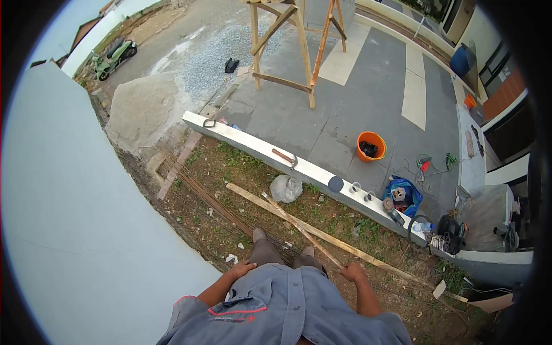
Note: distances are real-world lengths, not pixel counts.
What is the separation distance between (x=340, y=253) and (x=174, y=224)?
4.845ft

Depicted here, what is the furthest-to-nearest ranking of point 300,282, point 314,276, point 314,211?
point 314,211, point 314,276, point 300,282

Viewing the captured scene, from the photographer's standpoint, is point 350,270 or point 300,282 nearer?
point 300,282

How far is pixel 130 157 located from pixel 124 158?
91 mm

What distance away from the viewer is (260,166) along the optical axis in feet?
5.059

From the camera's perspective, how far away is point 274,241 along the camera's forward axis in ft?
4.699

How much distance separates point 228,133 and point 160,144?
4.208 ft

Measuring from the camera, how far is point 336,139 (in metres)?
1.663

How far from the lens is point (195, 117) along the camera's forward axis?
1481mm

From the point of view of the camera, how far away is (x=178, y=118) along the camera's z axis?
6.761 ft

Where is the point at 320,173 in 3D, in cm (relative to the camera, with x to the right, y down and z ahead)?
(34.6, -7.1, 121.8)

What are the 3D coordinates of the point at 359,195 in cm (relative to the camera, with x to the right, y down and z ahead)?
(61.4, 8.6, 112.8)

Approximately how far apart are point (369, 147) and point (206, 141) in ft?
5.248

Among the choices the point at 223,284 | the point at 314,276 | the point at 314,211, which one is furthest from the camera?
the point at 314,211

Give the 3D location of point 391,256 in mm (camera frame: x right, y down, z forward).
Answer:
(1128, 692, 1277)

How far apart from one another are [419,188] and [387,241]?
70.7 cm

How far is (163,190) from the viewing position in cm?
159.1

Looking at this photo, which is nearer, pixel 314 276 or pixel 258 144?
pixel 314 276

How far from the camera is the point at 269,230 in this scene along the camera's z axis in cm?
145.7

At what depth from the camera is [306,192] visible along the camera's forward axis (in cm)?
149.8

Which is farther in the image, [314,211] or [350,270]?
[314,211]

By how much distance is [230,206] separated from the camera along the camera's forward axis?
1503 mm

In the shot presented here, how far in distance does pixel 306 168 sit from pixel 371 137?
774mm
